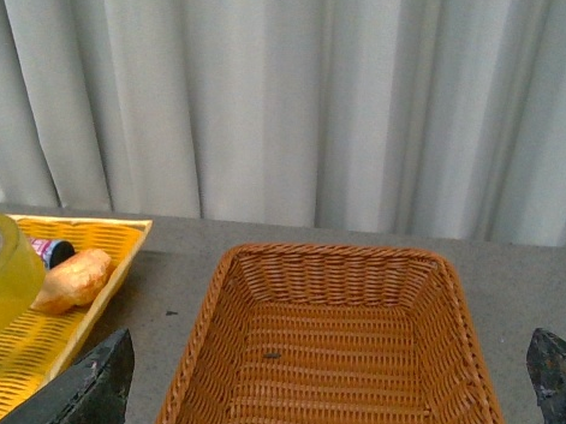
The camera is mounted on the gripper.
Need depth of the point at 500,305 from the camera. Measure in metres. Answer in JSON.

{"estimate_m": 0.538}

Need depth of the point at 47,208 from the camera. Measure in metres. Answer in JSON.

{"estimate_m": 0.737}

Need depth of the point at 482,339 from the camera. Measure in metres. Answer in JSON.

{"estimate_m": 0.487}

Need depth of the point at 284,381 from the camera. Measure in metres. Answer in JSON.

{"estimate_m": 0.424}

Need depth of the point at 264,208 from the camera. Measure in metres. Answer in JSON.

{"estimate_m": 0.698}

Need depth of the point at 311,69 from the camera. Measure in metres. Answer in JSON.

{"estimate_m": 0.601}

